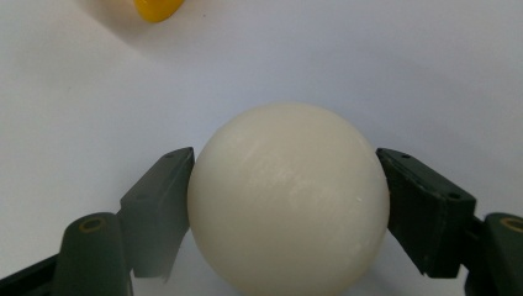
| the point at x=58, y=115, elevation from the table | 0.0 cm |
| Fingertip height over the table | 3.1 cm |
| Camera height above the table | 14.0 cm |
